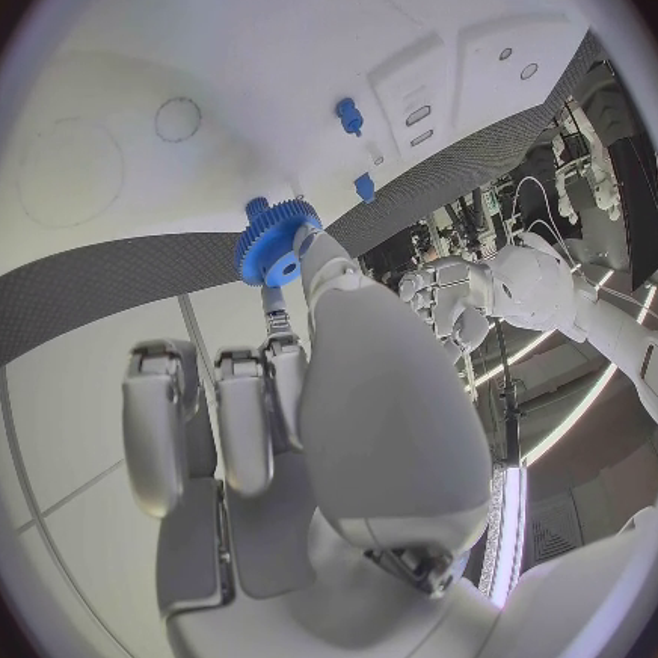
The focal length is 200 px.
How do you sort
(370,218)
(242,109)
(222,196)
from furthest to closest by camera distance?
(370,218) → (222,196) → (242,109)

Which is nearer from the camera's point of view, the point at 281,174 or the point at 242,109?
the point at 242,109

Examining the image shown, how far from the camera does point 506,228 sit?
2449 millimetres

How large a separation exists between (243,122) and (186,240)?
0.12m

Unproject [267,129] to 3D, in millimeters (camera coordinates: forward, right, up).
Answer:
(101, -39, 101)

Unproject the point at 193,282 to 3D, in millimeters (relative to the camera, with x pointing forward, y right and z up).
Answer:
(235, -182, 49)

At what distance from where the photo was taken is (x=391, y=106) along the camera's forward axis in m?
0.11

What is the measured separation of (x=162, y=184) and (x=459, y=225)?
0.81 meters

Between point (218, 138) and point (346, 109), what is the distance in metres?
0.08

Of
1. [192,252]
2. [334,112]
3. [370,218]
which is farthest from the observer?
[370,218]

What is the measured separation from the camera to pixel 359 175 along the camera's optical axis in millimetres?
205

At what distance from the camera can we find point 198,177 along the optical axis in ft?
0.34

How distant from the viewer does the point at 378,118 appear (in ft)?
0.41

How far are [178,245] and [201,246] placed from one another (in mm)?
28

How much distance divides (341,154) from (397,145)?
0.06 m

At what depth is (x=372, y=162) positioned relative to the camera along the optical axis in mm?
188

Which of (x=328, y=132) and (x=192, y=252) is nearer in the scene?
(x=328, y=132)

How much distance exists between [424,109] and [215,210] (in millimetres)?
189

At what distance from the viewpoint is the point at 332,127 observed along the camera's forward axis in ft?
0.40

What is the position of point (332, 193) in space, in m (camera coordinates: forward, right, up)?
(0.220, 0.005, 0.128)

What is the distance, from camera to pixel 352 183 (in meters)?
0.21

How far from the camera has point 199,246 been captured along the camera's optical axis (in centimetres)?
18.0

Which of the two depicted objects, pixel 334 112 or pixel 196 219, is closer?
pixel 334 112
